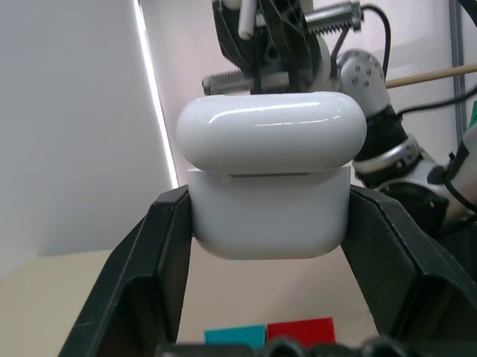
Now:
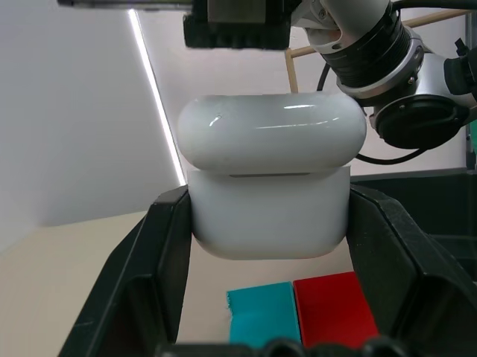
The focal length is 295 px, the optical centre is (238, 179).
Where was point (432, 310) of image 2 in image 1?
on the gripper
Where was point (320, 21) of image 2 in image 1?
hidden
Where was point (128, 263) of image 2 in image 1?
on the gripper
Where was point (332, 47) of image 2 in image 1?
hidden
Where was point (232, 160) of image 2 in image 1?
moved
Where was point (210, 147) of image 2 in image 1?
moved
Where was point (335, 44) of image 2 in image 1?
hidden
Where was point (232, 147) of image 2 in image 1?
moved
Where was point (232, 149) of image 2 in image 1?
moved
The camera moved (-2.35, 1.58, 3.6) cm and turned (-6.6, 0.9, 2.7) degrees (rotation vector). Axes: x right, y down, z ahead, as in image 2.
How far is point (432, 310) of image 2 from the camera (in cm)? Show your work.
Match in image 1: it moves with the camera, so can't triangulate
Depth by eye ≈ 6.0 cm
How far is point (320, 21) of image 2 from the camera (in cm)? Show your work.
Match in image 1: hidden, so can't triangulate
Depth by eye ≈ 20.2 cm
